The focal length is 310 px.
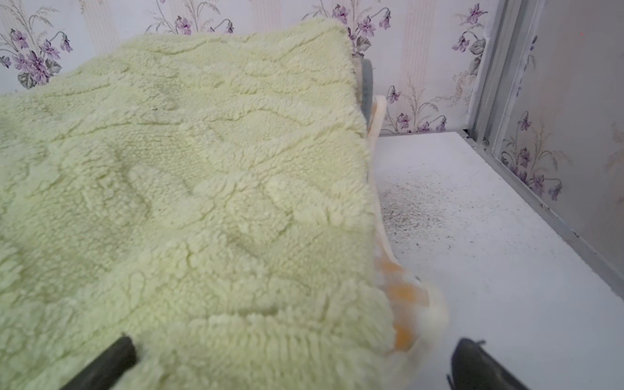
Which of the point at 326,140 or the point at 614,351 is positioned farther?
the point at 614,351

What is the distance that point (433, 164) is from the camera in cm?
40.9

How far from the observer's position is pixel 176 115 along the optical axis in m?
0.193

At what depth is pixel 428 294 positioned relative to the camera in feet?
0.533

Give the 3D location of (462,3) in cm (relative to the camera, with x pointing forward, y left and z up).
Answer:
(42.7, -20.1, 24.0)

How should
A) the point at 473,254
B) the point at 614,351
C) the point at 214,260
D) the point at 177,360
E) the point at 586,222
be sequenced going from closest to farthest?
the point at 177,360 < the point at 214,260 < the point at 614,351 < the point at 473,254 < the point at 586,222

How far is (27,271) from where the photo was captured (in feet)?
0.341

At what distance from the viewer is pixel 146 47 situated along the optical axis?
25.3 centimetres

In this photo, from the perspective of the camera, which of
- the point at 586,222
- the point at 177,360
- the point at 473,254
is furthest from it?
the point at 586,222

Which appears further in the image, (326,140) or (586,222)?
(586,222)

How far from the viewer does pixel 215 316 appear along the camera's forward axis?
0.308ft

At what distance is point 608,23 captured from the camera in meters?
0.330

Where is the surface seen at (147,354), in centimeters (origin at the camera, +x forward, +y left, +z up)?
(8.4, 4.5, -4.0)

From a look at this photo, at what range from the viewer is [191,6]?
15.79 inches

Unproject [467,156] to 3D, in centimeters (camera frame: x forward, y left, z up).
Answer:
(42.4, -20.0, 4.8)

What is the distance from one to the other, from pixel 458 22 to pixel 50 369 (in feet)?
1.715

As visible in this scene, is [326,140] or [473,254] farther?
[473,254]

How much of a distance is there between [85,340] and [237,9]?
0.420 metres

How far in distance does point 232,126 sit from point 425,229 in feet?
0.709

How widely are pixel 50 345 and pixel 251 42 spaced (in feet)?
0.831

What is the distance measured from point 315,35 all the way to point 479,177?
251 millimetres

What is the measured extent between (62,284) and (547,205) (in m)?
0.501

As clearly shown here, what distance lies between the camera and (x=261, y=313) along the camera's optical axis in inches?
3.73
